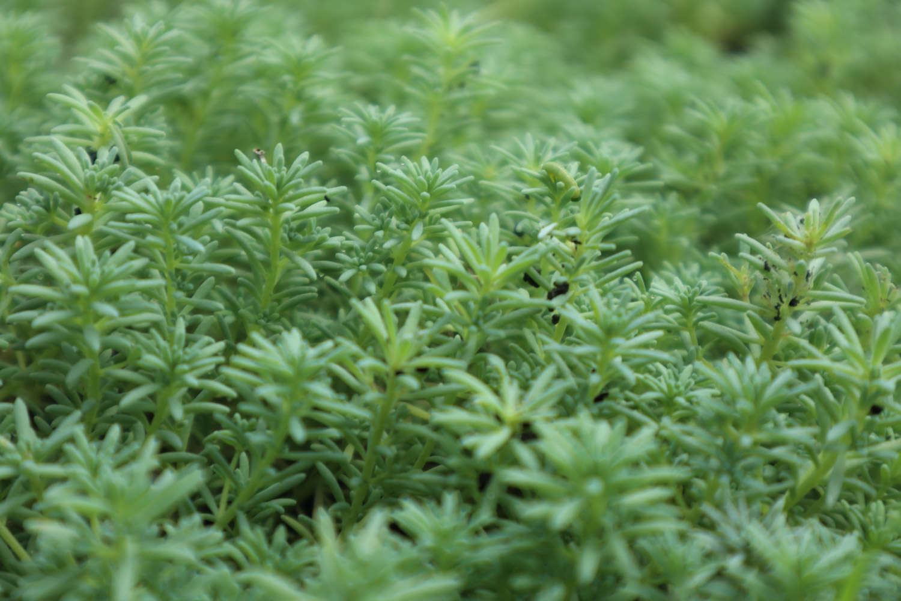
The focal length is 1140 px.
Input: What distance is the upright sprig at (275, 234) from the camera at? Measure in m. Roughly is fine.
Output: 0.35 m
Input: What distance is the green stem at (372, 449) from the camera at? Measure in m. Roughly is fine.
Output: 0.33 m
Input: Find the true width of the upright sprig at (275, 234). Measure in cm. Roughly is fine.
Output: 4 cm
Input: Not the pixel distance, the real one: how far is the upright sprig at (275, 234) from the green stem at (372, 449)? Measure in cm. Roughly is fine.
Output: 7 cm
